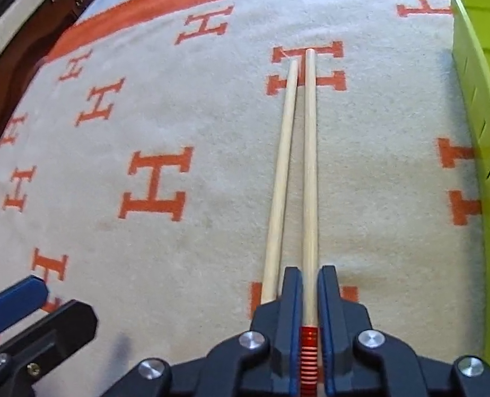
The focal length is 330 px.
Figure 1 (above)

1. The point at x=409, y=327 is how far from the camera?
10.5 centimetres
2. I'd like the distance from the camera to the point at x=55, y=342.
10.7 centimetres
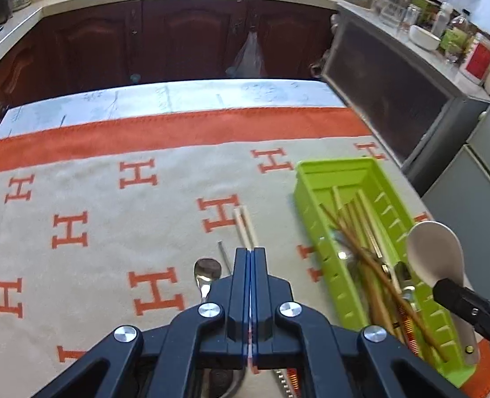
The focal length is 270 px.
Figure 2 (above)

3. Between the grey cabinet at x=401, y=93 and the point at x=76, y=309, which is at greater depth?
The grey cabinet at x=401, y=93
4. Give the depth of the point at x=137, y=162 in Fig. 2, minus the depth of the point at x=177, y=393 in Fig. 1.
25.3 centimetres
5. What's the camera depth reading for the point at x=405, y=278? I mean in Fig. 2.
25.8 centimetres
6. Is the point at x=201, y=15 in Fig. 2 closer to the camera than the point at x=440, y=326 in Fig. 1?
No
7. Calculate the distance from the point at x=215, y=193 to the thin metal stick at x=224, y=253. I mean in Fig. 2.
7.4 centimetres
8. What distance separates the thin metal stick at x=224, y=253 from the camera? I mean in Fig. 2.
27.0 centimetres
